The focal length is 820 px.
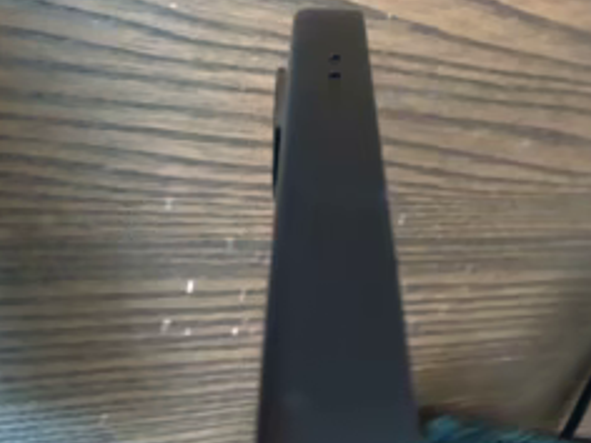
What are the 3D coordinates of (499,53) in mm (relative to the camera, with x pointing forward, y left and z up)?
(227, -56, 46)

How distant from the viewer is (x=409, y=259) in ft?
0.77

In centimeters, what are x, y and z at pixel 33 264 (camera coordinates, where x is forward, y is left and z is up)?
(17.3, 5.6, -0.9)

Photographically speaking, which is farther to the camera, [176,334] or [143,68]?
[176,334]

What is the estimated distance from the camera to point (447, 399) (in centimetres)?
26.4

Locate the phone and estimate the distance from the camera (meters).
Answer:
[329, 276], 0.069 meters

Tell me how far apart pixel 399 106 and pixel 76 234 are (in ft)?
0.29

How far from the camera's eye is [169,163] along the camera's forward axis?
7.18 inches

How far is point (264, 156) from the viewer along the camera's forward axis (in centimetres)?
19.5

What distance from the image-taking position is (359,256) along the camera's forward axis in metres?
0.07

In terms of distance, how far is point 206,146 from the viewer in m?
0.19

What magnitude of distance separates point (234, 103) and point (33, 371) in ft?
0.25

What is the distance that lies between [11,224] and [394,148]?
0.10 m

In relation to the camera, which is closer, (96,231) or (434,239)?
(96,231)

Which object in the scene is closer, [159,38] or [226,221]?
[159,38]

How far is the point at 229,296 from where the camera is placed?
0.20 m

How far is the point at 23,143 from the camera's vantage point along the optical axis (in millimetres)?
163

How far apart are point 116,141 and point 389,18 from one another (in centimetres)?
7.5
